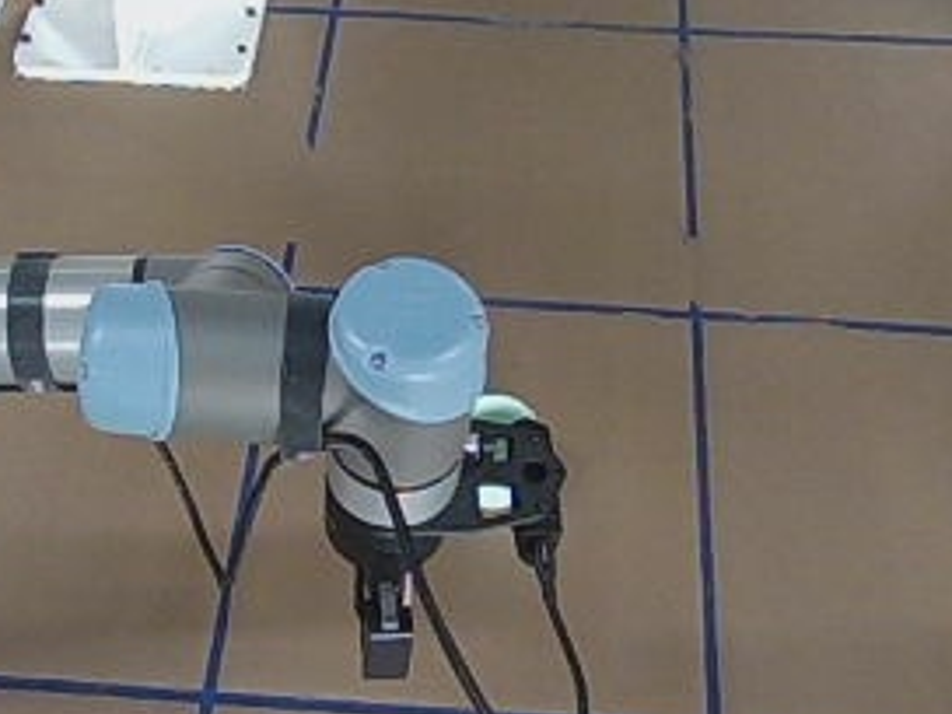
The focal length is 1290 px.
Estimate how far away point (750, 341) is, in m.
1.22
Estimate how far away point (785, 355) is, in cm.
121.7
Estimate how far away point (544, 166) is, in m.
1.35
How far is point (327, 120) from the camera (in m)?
1.39
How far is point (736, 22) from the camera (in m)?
1.47
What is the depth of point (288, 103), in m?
1.40
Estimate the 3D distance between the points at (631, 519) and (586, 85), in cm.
52.5
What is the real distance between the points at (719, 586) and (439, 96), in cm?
62.0
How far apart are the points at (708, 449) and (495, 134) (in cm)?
42.7
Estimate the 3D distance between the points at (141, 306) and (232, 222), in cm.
70.2
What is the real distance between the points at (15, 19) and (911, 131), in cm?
99.5
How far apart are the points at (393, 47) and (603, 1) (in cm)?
25.5
